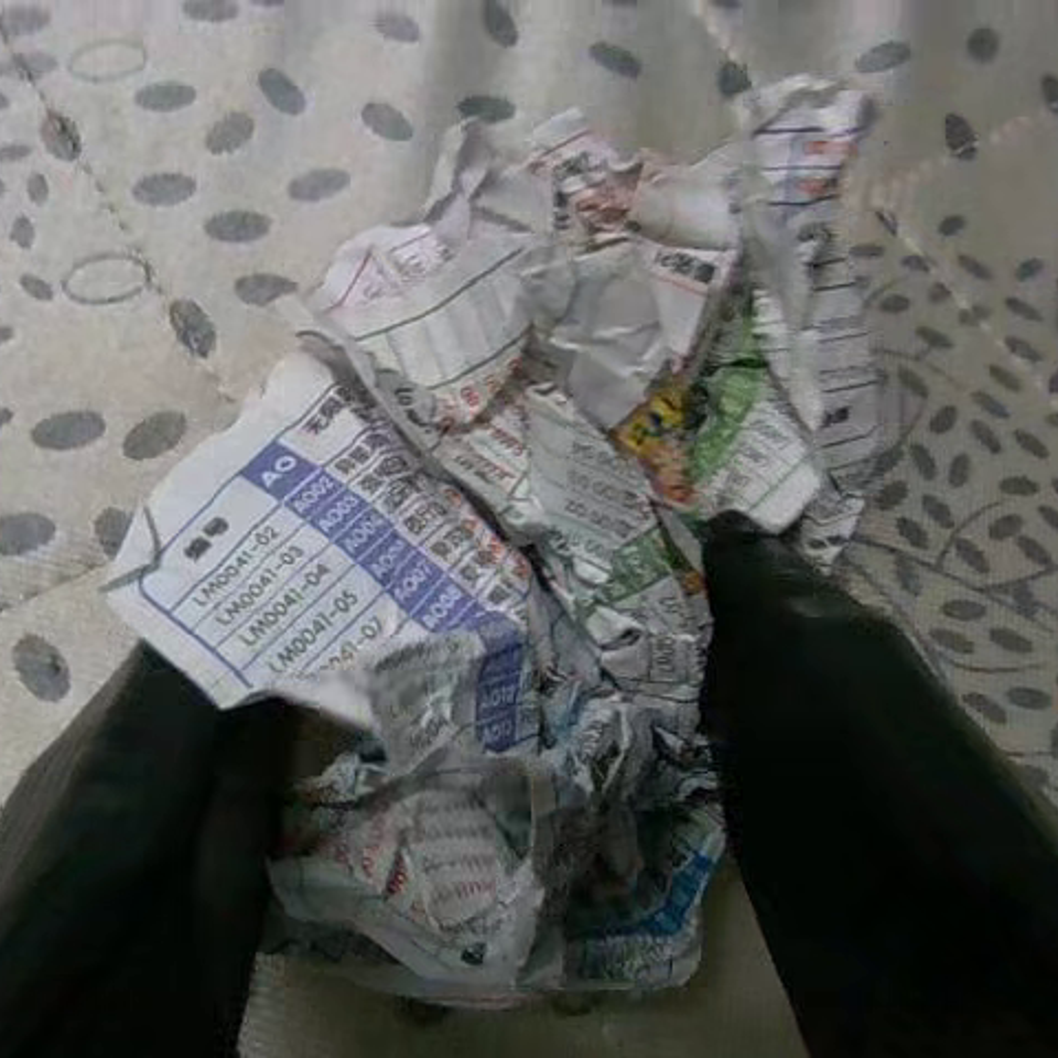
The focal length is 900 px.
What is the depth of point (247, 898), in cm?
7.4
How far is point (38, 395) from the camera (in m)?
0.110
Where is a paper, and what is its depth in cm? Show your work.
Location: (598, 351)
Edges: (333, 963), (624, 159)
Span in the image = sqrt((624 - 333)^2 + (963 - 159)^2) = 855 px
Actual span ≈ 8.7 cm
Distance = focal length * actual span / span in the image = 900 * 8.7 / 855 = 9.2 cm
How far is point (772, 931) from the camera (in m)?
0.079
